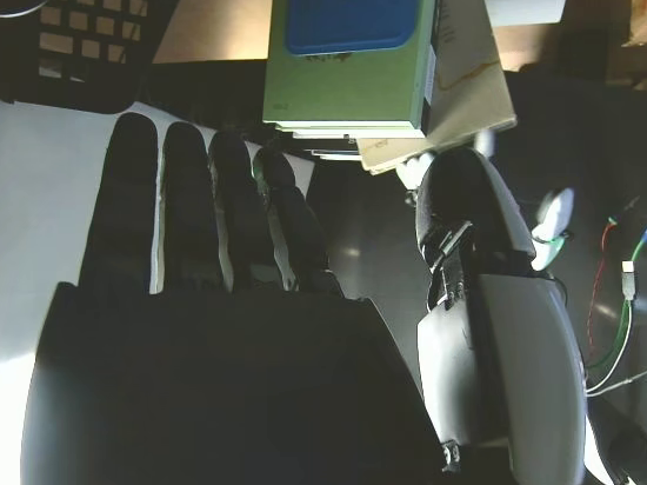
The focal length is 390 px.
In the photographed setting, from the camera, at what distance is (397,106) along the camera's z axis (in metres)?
0.383

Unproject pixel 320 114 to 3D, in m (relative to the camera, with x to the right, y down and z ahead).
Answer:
(-0.003, -0.131, 0.419)

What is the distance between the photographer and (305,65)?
439mm

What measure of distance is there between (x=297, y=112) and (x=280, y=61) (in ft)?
0.223

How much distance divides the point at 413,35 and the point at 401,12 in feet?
0.093

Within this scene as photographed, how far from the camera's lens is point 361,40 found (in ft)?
1.345

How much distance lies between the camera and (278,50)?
45.7cm

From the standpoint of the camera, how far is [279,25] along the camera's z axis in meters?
0.460

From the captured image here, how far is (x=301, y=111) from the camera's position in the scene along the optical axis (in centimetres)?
42.9

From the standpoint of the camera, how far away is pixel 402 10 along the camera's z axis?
397 millimetres

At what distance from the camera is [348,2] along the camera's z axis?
1.386 feet

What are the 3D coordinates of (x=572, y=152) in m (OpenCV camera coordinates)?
(0.596, -0.216, 0.937)

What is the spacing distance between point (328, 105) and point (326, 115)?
0.46 inches

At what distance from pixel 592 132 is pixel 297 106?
2.778 ft

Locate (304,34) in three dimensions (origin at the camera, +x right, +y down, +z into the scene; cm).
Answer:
(-2.1, -22.3, 44.2)

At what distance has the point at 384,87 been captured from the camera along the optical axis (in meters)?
0.394
